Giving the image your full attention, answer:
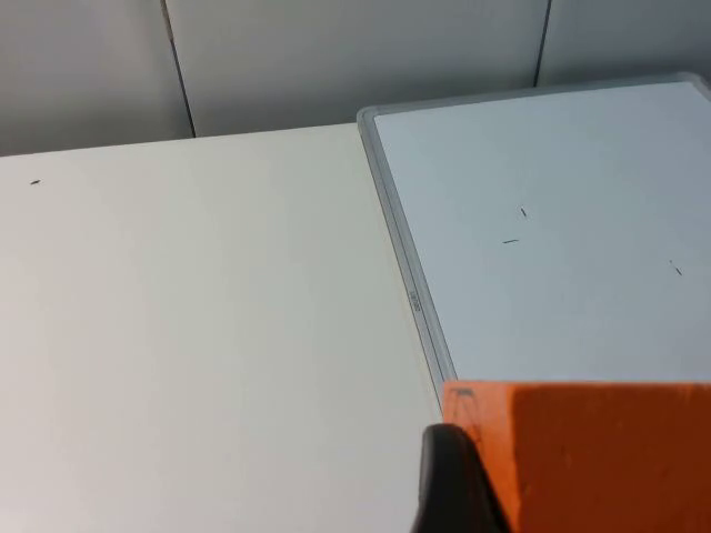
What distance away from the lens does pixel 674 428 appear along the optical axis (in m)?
0.097

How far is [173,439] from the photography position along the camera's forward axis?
47.9 centimetres

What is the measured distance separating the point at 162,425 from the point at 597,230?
1.309ft

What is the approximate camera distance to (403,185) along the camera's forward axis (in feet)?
2.178

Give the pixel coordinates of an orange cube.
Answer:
[589,455]

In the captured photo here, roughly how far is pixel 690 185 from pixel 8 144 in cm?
72.9

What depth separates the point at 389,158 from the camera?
2.283 ft

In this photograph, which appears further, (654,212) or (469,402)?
(654,212)

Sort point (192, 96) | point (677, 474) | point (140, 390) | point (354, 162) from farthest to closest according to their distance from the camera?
point (192, 96) > point (354, 162) > point (140, 390) > point (677, 474)

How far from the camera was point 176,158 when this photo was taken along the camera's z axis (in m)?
0.720

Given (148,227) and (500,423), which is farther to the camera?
(148,227)

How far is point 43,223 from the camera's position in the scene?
64.9cm

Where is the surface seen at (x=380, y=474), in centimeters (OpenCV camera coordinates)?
(1.4, 13.0, 45.4)

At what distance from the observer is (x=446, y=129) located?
729 mm

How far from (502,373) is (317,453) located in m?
0.148

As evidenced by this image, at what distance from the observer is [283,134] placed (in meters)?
0.746

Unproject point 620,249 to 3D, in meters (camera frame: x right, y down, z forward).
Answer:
(0.224, -0.025, 0.589)

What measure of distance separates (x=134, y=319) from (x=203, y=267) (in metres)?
0.076
